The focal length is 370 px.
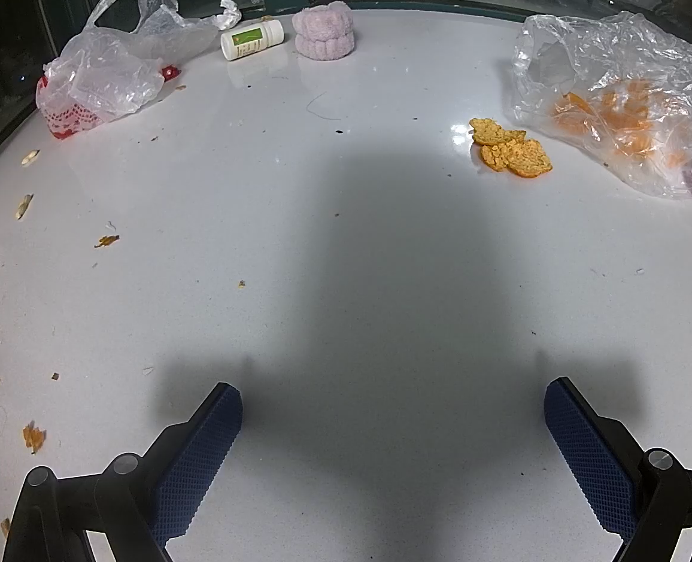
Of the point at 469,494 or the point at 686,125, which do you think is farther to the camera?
the point at 686,125

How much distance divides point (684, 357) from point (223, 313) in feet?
0.63

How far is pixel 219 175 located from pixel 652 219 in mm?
242

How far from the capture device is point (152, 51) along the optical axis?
284 mm

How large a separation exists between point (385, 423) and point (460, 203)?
0.10 m

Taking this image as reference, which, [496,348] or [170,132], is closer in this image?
[496,348]

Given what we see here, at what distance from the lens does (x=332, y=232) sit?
16.0 cm

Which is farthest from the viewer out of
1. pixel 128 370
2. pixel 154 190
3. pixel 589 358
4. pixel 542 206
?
pixel 154 190

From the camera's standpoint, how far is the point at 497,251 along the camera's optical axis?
144 mm

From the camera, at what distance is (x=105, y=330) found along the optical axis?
0.477 ft

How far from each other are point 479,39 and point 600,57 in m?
0.19

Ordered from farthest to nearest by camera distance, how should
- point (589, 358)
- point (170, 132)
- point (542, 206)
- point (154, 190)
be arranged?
point (170, 132), point (154, 190), point (542, 206), point (589, 358)

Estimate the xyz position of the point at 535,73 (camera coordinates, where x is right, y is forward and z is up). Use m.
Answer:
(0.123, 0.197, 0.142)

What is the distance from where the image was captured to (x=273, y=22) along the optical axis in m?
0.32

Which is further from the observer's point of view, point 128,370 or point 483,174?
point 483,174

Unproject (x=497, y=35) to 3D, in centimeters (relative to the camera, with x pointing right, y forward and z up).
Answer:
(15.8, 31.8, 27.5)

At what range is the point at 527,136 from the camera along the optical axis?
192mm

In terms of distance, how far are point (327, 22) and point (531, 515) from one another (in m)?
0.35

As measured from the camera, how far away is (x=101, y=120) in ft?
0.93

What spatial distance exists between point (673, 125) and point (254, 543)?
11.28 inches

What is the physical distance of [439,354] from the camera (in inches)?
4.80

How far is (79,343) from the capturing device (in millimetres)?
143

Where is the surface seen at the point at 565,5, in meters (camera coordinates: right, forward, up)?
(0.283, 0.330, 0.381)
